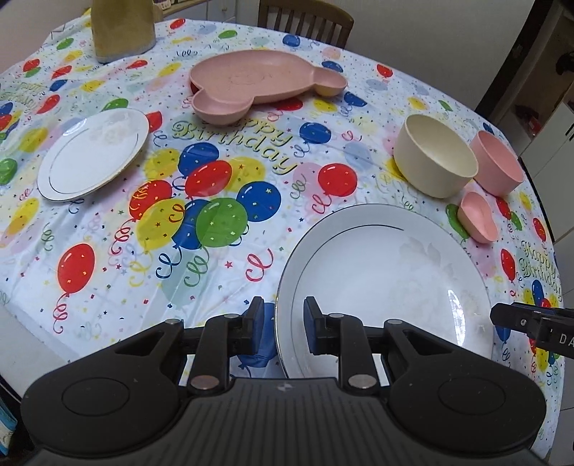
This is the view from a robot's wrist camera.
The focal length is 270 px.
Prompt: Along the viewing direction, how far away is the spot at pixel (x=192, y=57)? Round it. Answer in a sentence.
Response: The depth is 15 in.

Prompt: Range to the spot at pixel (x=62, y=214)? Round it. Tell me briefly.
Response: Depth: 8 in.

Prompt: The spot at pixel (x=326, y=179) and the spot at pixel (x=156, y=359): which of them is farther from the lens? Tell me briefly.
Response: the spot at pixel (x=326, y=179)

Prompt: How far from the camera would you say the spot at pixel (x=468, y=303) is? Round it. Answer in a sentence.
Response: It's about 8 in away.

